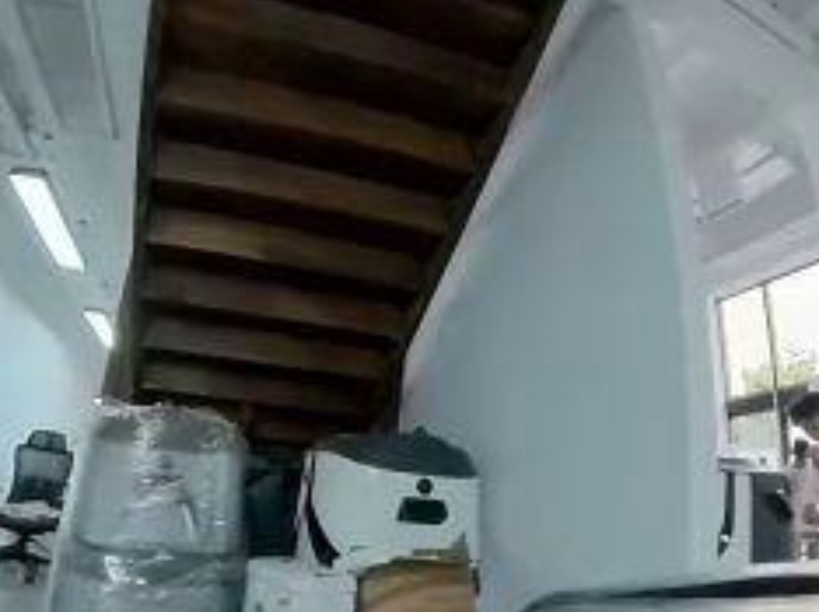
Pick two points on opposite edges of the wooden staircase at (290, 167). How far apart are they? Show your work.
Real span ≈ 129.0 cm
Endpoints: (141, 111), (459, 232)
Apparent span = √((459 − 141)² + (232 − 111)²) = 340 px
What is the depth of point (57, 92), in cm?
221.3
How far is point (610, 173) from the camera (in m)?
1.41
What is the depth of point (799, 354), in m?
6.02
